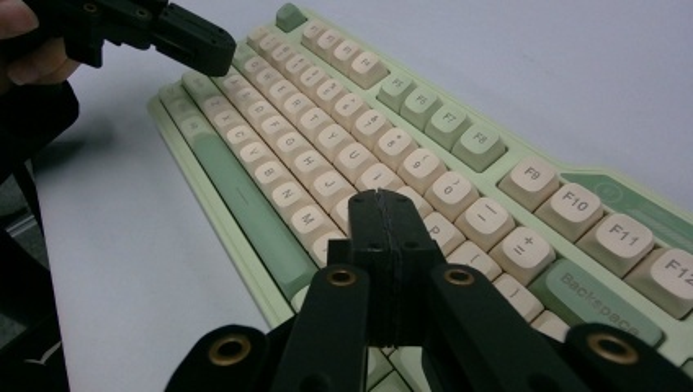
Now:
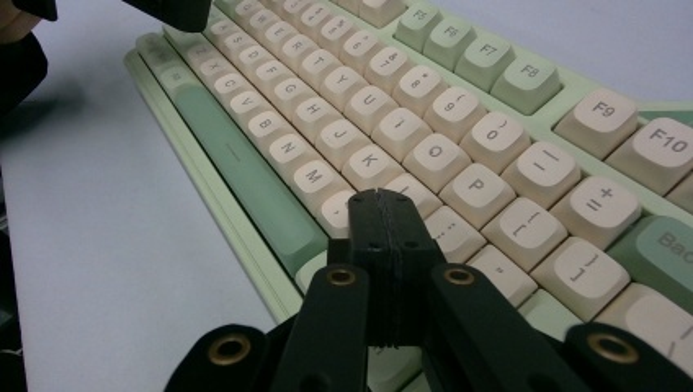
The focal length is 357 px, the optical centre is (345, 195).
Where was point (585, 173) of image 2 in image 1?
[518, 223]
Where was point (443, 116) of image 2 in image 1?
[411, 172]
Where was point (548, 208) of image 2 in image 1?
[487, 251]
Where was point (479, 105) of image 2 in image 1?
[440, 164]
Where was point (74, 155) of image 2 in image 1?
[102, 188]
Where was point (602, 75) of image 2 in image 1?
[550, 132]
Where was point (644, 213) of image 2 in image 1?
[558, 256]
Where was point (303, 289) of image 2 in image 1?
[297, 311]
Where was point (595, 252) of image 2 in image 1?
[517, 286]
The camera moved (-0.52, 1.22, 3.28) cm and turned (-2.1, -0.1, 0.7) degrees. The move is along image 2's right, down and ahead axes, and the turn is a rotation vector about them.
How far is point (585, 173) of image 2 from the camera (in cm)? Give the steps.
In image 1: (518, 223)
Lens distortion: small
Without the rotation = (518, 223) rotated by (2.1, 0.1, -0.7) degrees = (519, 208)
Shift in x = 519 - 585 = -66 px
Pixels from centre = 519 - 345 = 174 px
Depth = (focal length * move right - pixels from centre * move ahead) / shift = (357 * (-0.52) - 174 * 3.28) / (-66) = (-185.64 - 570.72) / (-66) = -756.36 / (-66) = 11.5 cm
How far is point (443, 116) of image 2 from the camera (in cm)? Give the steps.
In image 1: (411, 172)
Lens distortion: small
Without the rotation = (411, 172) rotated by (2.1, 0.1, -0.7) degrees = (411, 158)
Shift in y = 158 - 116 = 42 px
Pixels from centre = 158 - 195 = -37 px
Depth = (focal length * move down - pixels from centre * move ahead) / shift = (357 * 1.22 - (-37) * 3.28) / 42 = (435.54 - (-121.36)) / 42 = 556.9 / 42 = 13.3 cm
